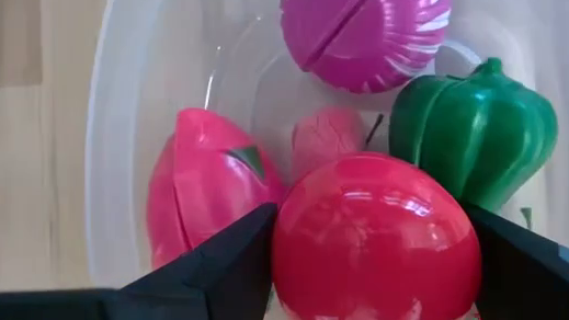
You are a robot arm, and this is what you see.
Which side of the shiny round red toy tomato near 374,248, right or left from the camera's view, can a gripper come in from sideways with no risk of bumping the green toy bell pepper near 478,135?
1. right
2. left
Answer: 2. left
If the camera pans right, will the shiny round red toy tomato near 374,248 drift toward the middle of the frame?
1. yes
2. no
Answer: 1. yes
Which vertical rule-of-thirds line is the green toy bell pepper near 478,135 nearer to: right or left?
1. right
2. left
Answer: 1. right
